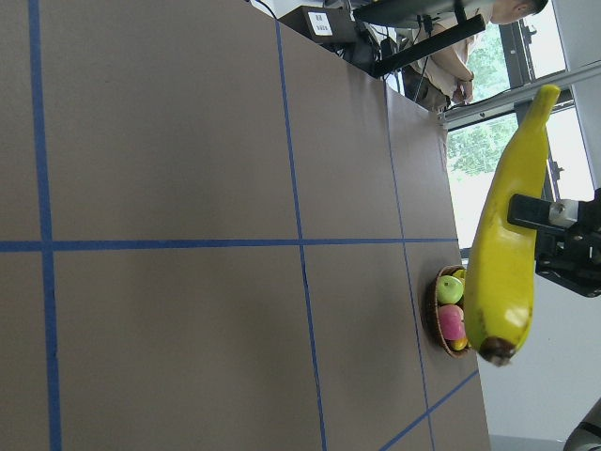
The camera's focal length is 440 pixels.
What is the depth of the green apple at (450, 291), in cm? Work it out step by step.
True size ~ 6.9 cm
Edges: (450, 275), (450, 303)
Size in pixels = 303 - 275 = 28 px
Depth = focal length * true size / size in pixels = 440 * 6.9 / 28 = 108.4 cm
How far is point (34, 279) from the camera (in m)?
0.40
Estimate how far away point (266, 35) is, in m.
0.74
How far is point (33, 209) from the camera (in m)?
0.41
